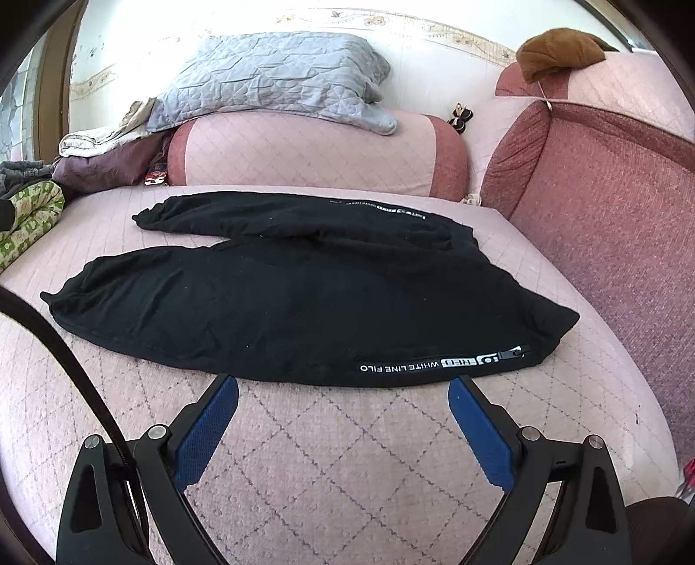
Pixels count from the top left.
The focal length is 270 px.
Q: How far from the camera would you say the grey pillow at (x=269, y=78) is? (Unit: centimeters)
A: 44.5 centimeters
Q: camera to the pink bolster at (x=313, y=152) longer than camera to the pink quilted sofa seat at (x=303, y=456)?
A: yes
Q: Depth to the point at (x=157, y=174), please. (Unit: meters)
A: 0.554 meters
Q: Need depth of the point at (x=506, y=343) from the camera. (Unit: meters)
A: 0.192 meters
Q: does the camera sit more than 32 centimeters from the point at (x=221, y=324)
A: no
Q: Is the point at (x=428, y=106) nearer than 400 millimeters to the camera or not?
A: no
